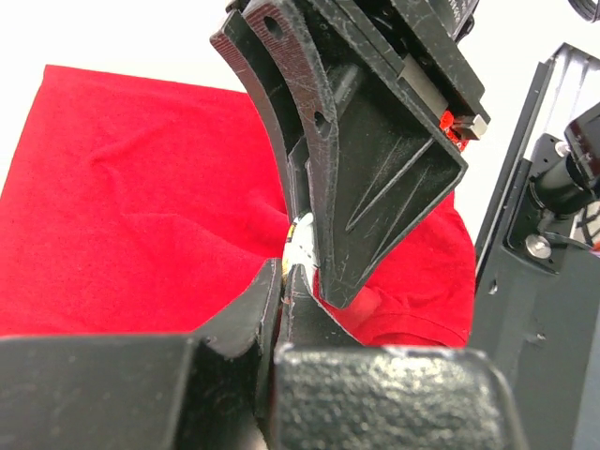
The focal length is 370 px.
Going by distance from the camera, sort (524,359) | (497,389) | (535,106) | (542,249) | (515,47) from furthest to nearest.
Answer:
(515,47) > (535,106) > (542,249) > (524,359) > (497,389)

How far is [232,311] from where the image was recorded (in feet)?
0.304

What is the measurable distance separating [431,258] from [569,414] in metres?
0.199

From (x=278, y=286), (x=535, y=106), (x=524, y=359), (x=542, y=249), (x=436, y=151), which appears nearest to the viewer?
(x=278, y=286)

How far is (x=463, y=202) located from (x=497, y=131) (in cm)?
13.6

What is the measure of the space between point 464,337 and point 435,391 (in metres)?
0.379

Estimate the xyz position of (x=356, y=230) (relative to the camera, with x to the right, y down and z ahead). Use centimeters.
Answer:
(2.4, 0.0, 14.9)

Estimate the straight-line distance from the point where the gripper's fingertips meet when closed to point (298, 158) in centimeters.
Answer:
4.6

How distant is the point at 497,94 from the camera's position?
0.532 metres

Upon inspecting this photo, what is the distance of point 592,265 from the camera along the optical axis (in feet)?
1.423

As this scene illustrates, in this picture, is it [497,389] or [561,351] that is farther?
[561,351]

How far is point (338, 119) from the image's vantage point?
12.6 cm

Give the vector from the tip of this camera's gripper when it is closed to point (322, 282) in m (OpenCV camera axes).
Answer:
(0.015, 0.005, 0.004)

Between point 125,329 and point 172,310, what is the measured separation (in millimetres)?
45

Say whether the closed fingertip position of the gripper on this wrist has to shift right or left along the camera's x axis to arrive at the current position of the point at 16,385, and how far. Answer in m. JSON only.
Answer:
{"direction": "left", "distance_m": 0.019}

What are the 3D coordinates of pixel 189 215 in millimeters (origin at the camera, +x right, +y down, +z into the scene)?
(-116, -15, 394)

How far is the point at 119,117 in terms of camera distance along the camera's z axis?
0.431 m

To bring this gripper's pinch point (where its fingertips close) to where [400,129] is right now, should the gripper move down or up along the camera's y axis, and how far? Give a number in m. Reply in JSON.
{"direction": "up", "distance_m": 0.055}

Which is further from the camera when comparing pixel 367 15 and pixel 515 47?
pixel 515 47

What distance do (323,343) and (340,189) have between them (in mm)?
78

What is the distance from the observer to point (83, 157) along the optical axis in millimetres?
404

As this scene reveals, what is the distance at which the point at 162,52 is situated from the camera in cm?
48.2

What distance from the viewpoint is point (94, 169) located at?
1.314 ft

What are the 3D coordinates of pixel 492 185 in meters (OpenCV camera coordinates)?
(0.246, -0.056, 0.463)

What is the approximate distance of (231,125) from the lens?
44.5cm

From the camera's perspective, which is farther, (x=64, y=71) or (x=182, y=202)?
(x=64, y=71)

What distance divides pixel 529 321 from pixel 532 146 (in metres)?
0.248
